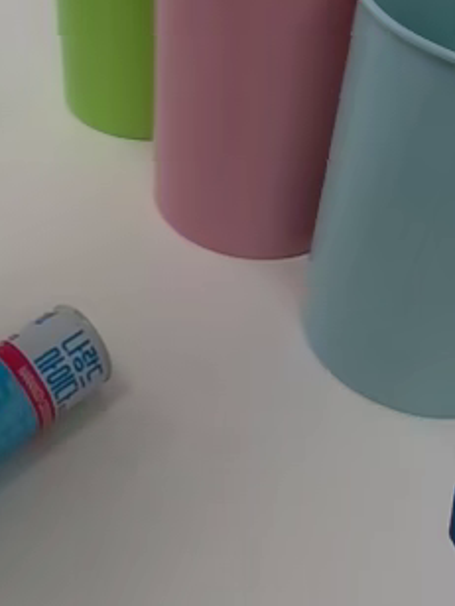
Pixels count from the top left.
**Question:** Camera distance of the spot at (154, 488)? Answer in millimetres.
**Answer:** It's about 416 millimetres away.

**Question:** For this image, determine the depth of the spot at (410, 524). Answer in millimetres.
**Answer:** The depth is 417 millimetres.

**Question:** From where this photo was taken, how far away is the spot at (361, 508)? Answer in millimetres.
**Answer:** The spot at (361, 508) sits about 421 millimetres away.

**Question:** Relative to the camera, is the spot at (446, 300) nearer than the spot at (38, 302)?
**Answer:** Yes.

